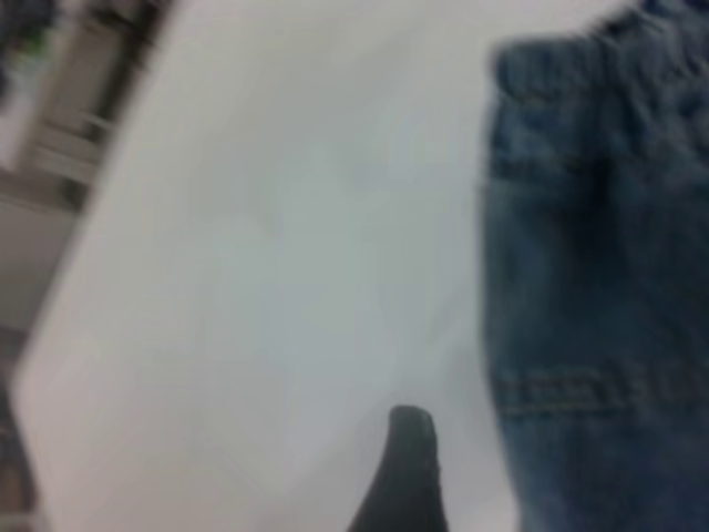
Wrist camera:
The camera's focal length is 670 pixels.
What depth would a depth sensor at the camera report for the spot at <274, 385>? Roughly is fine. Tell me briefly. Answer: Around 35cm.
Does the spot at <26, 152> or the spot at <586, 19> sit farther from the camera? Tell me briefly. Answer: The spot at <26, 152> is the more distant one.
What is the depth value of the spot at <223, 212>? Roughly is fine. Tell me briefly. Answer: Roughly 44cm from the viewpoint.
camera to the spot at <91, 251> distance pls
Roughly is fine. Tell me briefly. Answer: About 59cm from the camera.
